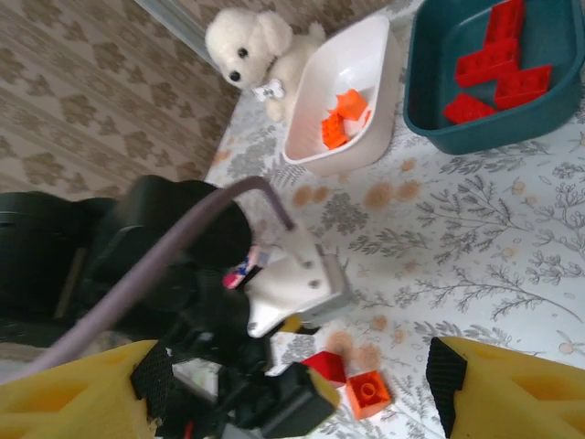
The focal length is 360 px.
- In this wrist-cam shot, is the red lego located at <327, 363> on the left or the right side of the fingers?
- Right
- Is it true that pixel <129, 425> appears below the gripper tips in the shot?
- Yes
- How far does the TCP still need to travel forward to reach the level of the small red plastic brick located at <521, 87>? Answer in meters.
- 0.314 meters
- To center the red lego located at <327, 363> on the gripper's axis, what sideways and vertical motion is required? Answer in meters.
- Right by 0.035 meters, then down by 0.224 meters
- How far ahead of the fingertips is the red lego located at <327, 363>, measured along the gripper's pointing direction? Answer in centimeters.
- 20.6 centimeters
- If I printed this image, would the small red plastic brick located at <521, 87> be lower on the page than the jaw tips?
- No
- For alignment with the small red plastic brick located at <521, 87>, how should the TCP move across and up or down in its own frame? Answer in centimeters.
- Right by 23.4 centimeters, then up by 4.1 centimeters
